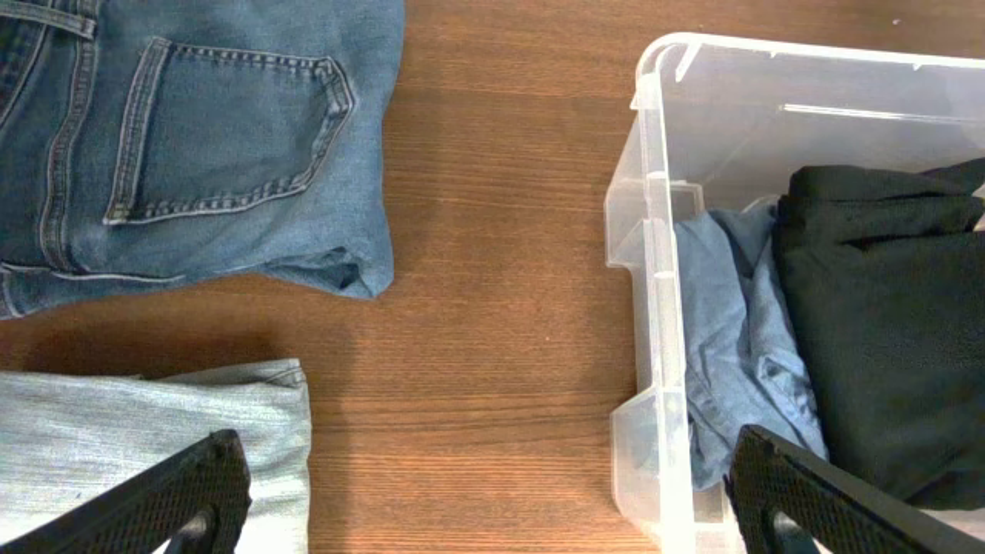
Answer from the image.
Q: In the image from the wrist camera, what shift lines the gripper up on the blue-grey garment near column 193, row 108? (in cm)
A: 20.9 centimeters to the left, then 2.6 centimeters up
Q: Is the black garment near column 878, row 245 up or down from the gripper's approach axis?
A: down
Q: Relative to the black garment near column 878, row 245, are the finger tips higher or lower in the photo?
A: lower
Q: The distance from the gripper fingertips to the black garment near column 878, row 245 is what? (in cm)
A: 33.5 centimeters
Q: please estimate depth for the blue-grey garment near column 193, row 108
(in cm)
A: 34.1 centimeters
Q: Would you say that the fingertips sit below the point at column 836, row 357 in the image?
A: yes
